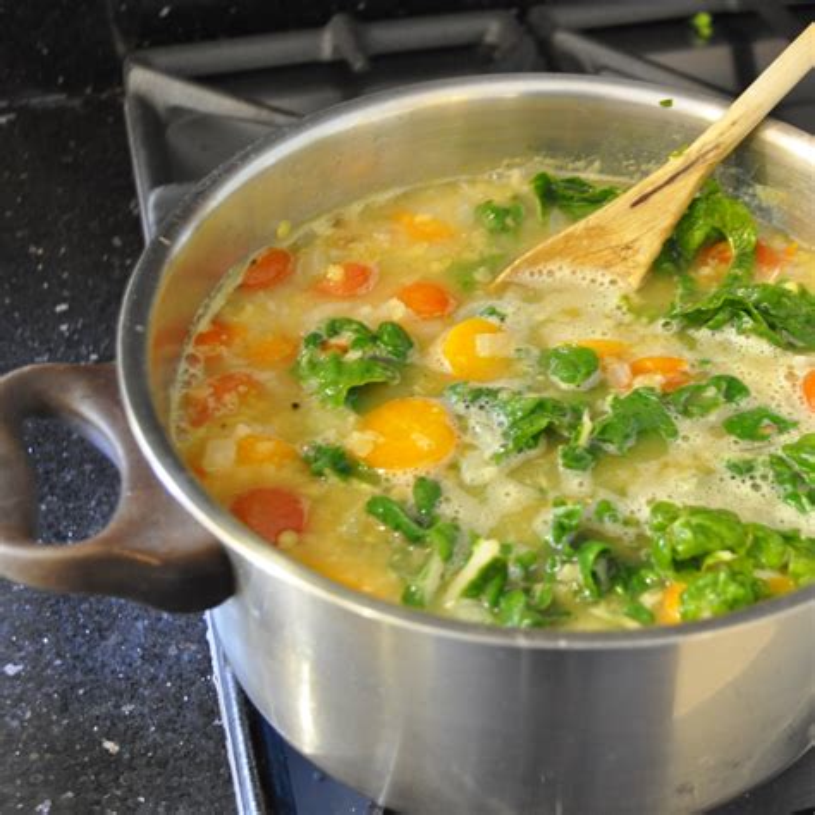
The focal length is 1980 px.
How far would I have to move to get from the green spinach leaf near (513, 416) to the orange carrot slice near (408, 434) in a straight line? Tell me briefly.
Straight line: 3.3 centimeters.
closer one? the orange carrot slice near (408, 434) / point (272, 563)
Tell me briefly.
The closer one is point (272, 563).
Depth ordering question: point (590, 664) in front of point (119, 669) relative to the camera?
Yes
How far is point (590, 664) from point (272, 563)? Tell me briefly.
~8.3 centimeters
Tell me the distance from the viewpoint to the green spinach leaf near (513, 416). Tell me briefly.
The depth is 60.9 centimeters.
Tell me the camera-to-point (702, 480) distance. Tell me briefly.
That's 59.4 centimeters.
